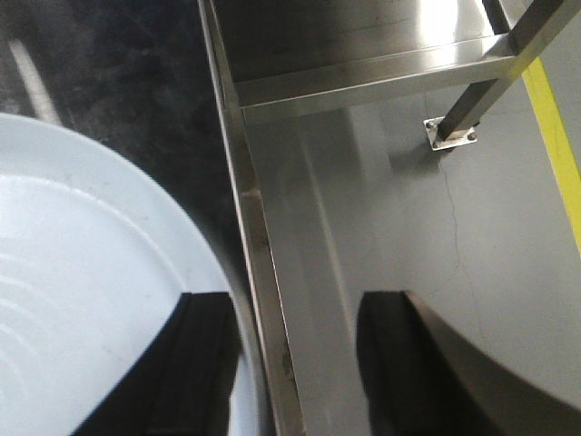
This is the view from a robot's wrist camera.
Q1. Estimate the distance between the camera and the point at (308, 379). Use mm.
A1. 952 millimetres, roughly.

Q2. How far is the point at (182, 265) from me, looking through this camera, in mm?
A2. Close to 148 millimetres.

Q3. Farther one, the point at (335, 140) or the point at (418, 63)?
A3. Farther: the point at (335, 140)

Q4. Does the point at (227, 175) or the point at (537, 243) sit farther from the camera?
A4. I think the point at (537, 243).

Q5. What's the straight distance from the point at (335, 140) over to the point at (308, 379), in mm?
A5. Best guess: 536 millimetres.

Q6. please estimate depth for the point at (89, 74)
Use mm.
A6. Looks like 172 millimetres.

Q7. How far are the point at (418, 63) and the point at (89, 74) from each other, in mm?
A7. Somewhere around 538 millimetres.

